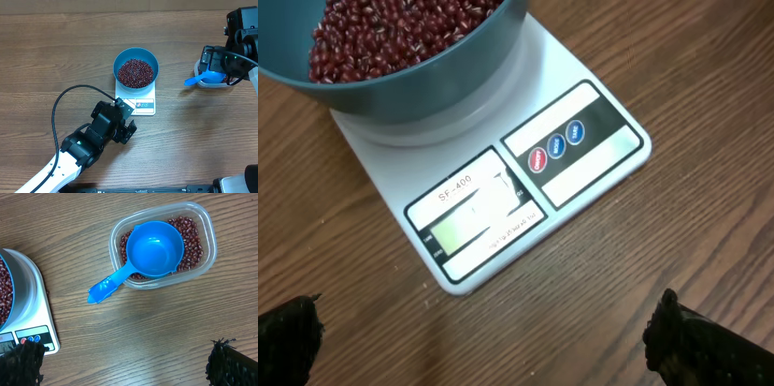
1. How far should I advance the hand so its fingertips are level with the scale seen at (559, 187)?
about 115 millimeters
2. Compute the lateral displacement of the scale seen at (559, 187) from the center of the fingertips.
41 millimeters to the right
